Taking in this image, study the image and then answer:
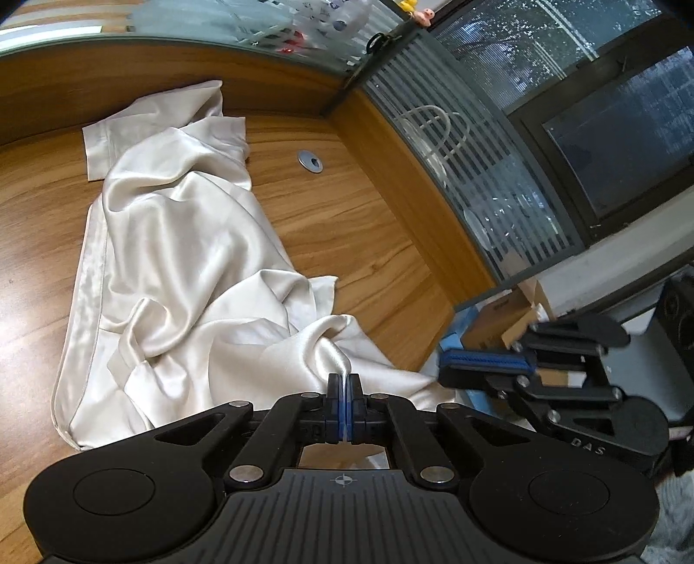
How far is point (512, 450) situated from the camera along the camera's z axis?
0.06 metres

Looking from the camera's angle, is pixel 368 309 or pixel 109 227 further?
pixel 368 309

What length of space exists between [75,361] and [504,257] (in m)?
0.75

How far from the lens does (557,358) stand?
0.612ft

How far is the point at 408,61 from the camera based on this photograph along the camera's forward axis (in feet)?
1.85

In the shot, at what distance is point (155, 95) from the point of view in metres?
0.34

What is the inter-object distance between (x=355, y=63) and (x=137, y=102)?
0.48 meters

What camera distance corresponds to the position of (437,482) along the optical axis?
5.5cm

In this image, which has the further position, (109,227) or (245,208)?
(245,208)

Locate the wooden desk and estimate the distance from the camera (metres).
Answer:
[356,242], 0.594 metres

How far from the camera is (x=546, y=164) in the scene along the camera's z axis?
1.16 metres

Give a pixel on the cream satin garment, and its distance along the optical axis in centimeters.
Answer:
(182,260), 29.8 centimeters

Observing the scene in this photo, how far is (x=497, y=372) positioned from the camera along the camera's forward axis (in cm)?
17.6

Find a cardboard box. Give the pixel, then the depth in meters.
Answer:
(512, 312), 0.750 meters

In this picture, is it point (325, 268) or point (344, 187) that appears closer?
point (325, 268)

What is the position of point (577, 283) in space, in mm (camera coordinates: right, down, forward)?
(1086, -80, 1218)

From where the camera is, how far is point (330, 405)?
108 millimetres

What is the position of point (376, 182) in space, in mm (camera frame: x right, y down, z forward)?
(76, -278, 726)

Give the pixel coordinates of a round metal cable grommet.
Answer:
(310, 161)

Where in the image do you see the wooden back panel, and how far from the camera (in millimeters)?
(130, 83), 292 millimeters

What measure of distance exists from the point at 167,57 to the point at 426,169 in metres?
0.56

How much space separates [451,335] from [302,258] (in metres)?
0.52
